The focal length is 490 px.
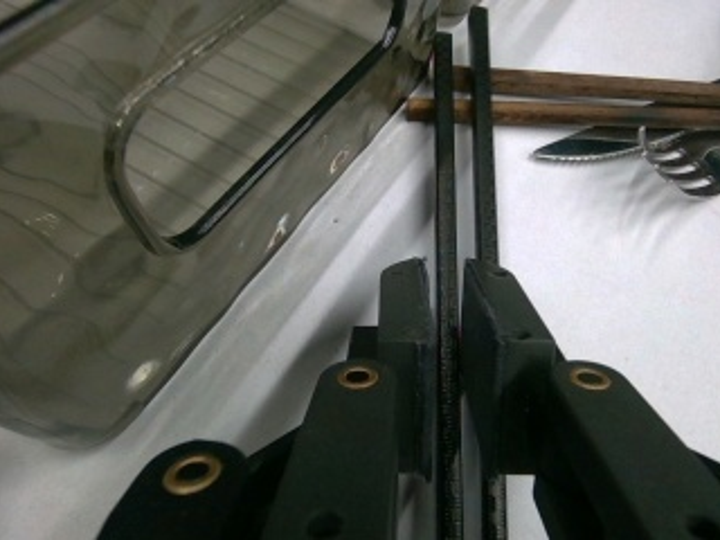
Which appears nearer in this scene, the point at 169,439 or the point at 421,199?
the point at 169,439

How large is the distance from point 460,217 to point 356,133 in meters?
0.036

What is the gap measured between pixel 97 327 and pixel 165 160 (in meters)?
0.074

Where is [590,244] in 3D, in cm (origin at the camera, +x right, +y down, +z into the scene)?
(6.5, -0.7, 13.3)

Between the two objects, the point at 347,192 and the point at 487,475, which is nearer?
the point at 487,475

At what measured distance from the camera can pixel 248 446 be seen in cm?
10.4

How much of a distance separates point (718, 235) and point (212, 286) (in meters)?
0.142

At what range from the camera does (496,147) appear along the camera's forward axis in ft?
0.491

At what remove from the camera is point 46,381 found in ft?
0.259

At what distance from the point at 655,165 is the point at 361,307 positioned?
0.104m

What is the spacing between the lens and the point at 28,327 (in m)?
0.069

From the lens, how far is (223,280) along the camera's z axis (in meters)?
0.109

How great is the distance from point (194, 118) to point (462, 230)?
8.7 cm

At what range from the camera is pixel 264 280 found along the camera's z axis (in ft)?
0.406

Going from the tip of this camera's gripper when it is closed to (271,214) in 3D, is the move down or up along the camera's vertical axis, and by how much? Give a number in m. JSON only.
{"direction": "up", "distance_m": 0.020}

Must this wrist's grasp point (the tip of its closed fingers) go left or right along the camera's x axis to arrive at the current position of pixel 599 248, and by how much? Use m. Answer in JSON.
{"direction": "right", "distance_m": 0.048}

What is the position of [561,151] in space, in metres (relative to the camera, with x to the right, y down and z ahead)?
(0.063, -0.037, 0.147)

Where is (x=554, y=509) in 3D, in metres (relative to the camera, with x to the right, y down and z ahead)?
(0.026, 0.033, 0.064)

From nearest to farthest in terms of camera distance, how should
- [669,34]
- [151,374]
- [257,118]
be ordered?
[151,374] < [257,118] < [669,34]

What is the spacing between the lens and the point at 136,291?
85 millimetres

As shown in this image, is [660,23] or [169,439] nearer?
[169,439]

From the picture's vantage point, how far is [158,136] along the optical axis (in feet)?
0.481

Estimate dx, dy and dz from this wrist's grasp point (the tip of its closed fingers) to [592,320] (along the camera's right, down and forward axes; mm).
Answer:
(41, 5, 9)

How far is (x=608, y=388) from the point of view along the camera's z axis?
6.5 cm

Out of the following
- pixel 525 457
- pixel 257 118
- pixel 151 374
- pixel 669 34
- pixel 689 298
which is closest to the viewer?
pixel 525 457

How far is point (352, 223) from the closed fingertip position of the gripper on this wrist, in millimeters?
36

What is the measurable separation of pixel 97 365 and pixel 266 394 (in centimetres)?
3.6
